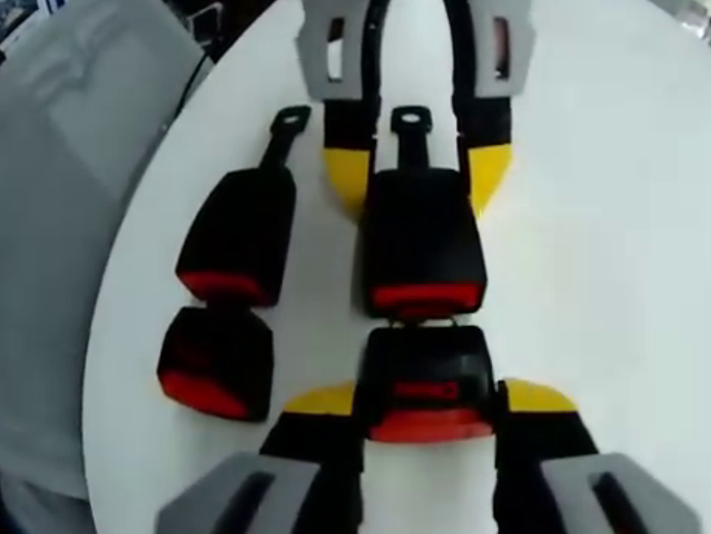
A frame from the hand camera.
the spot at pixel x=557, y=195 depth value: 16.7 centimeters
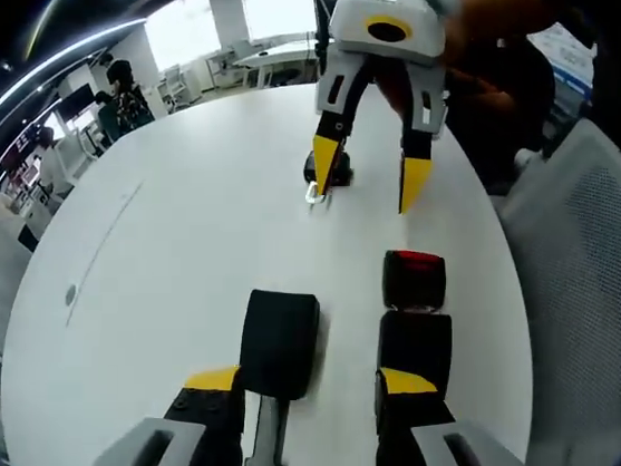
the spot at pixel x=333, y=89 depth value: 16.5 centimeters
